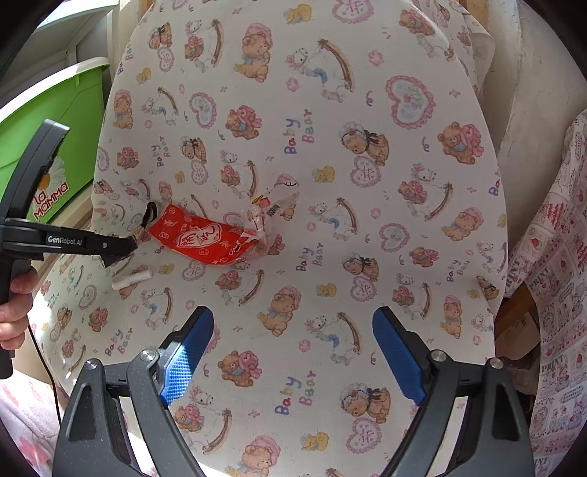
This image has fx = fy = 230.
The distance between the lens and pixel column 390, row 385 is 14 centimetres.
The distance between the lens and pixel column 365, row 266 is 22 centimetres.
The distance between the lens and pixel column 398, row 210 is 18 centimetres.
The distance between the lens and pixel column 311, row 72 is 12 centimetres.
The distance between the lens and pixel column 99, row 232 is 26 centimetres.
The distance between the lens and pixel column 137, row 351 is 15 centimetres.
